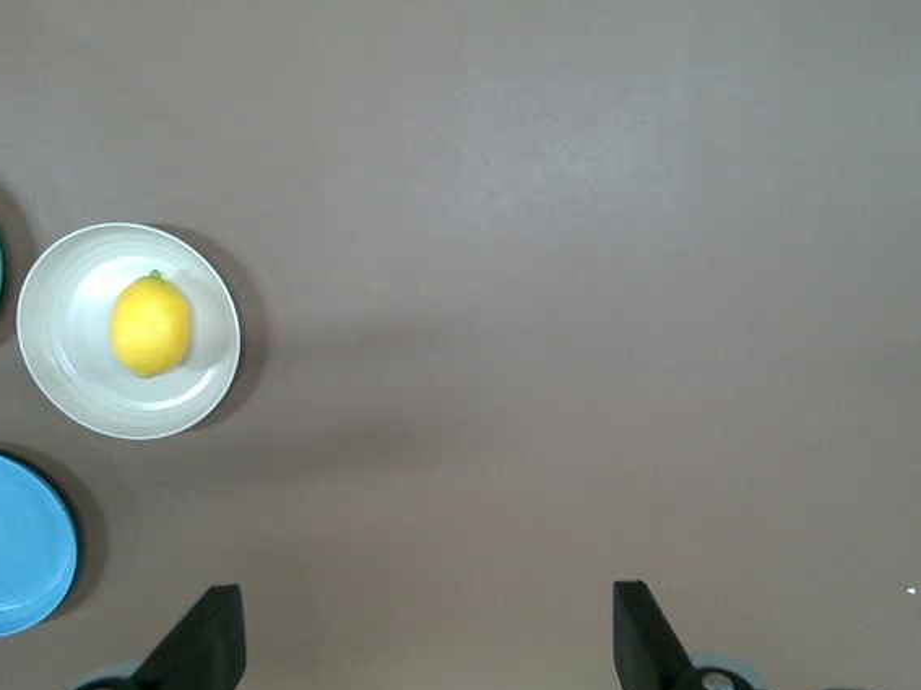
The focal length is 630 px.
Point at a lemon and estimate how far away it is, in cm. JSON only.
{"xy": [151, 325], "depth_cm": 52.2}
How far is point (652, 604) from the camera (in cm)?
13.5
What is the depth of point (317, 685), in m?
0.666
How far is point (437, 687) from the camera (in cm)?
67.1
